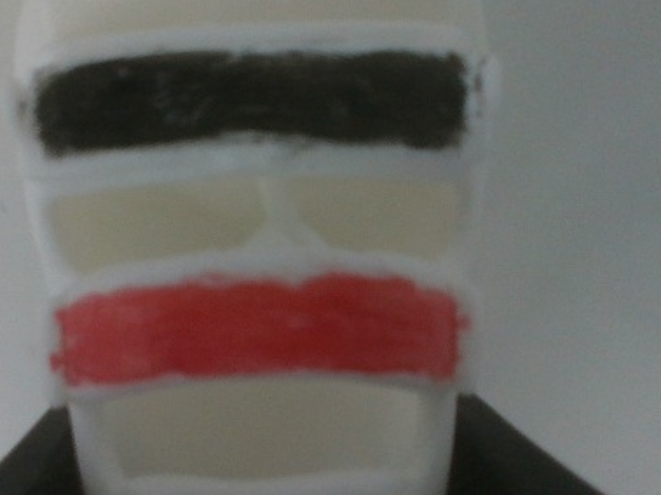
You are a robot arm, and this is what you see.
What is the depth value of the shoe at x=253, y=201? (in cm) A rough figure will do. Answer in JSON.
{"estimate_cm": 8}
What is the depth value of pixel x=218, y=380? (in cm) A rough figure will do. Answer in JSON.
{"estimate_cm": 8}
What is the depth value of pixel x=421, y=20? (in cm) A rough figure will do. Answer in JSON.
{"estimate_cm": 14}
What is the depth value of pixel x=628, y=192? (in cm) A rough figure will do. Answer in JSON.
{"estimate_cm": 16}
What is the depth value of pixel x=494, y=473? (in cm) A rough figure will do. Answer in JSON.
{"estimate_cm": 9}
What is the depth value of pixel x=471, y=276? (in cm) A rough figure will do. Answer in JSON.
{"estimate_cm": 16}
